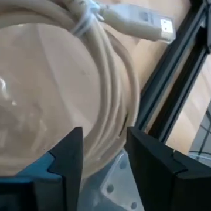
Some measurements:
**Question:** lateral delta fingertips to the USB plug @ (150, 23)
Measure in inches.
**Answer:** 1.1 inches to the right

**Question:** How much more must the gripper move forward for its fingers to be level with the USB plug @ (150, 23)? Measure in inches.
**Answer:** 1.4 inches

